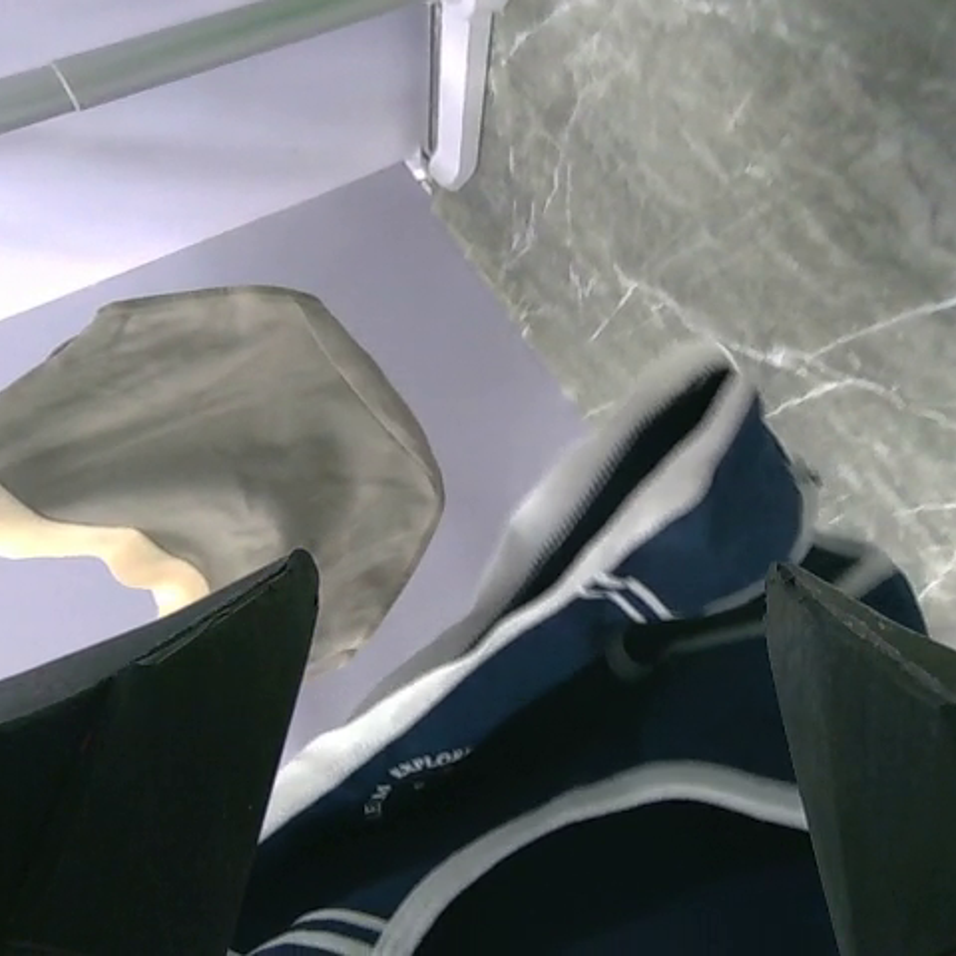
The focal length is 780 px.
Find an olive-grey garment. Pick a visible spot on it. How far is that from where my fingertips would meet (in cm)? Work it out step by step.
Where the fingertips would meet: pixel (539, 575), depth ≈ 14.9 cm
Olive-grey garment: pixel (218, 423), depth ≈ 46.6 cm
Ahead = object depth - fingertip depth = 46.6 - 14.9 = 31.7 cm
Right of the fingertips ≈ -20.6 cm
Down from the fingertips ≈ -5.4 cm
Distance = √(ahead² + right² + down²) = √(31.7² + (-20.6)² + (-5.4)²) = 38.2 cm
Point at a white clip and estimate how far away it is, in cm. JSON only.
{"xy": [465, 30], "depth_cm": 51.1}
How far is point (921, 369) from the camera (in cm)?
36.1
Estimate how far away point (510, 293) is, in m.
0.70
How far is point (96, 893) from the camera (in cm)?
8.2
